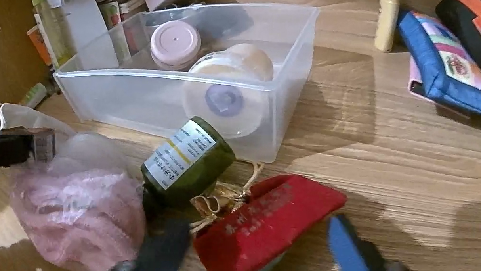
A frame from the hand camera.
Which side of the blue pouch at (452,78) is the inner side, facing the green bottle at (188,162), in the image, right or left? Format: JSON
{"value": "left"}
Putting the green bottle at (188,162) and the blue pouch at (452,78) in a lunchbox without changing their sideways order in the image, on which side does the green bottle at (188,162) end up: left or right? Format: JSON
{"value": "left"}
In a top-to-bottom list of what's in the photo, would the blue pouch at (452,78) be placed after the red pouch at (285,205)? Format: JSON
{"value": "no"}
